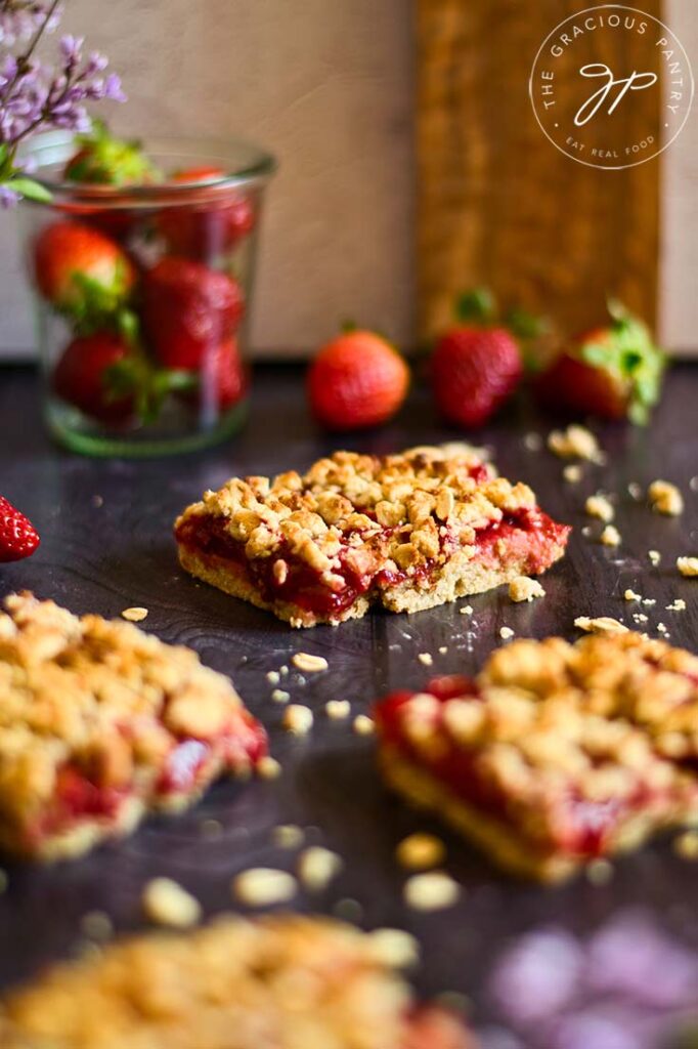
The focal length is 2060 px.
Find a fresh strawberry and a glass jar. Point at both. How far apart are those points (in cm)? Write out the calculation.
Fresh strawberry: pixel (475, 364), depth ≈ 62.4 cm
Glass jar: pixel (145, 295), depth ≈ 58.6 cm
Gap in the image plane ≈ 9.8 cm
Depth gap = 62.4 - 58.6 = 3.8 cm
Total distance = sqrt(gap in the image plane^2 + depth gap^2) = sqrt(9.8^2 + 3.8^2) = 10.5 cm
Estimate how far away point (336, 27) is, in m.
0.648
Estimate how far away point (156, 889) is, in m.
0.419
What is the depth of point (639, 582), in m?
0.529
